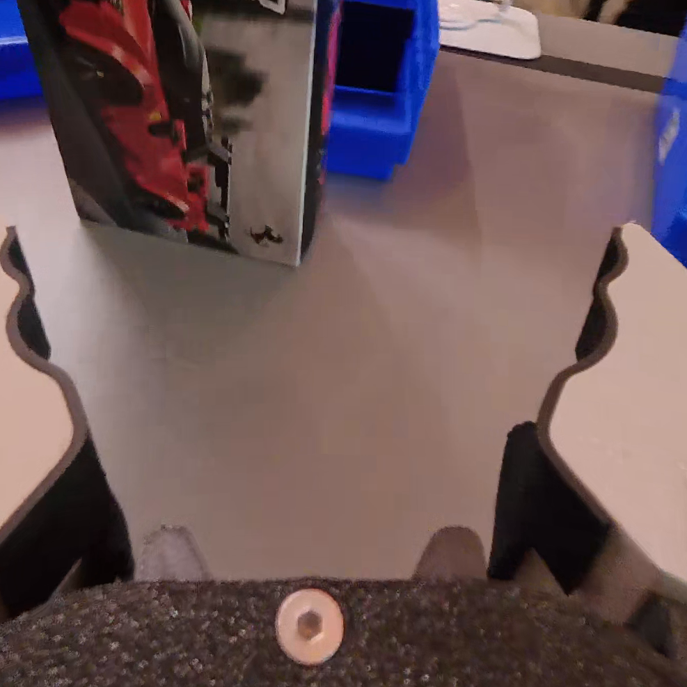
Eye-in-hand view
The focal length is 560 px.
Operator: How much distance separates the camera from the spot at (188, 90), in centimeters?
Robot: 23.9 centimeters
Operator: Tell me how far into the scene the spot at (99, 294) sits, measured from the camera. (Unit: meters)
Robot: 0.294 meters
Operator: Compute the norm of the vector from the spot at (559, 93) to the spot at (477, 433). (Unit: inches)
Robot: 15.6 inches
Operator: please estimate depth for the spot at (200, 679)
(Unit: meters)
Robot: 0.052 meters
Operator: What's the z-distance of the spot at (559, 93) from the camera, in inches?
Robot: 20.0 inches
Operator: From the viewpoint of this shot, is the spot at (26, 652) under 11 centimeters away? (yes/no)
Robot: yes
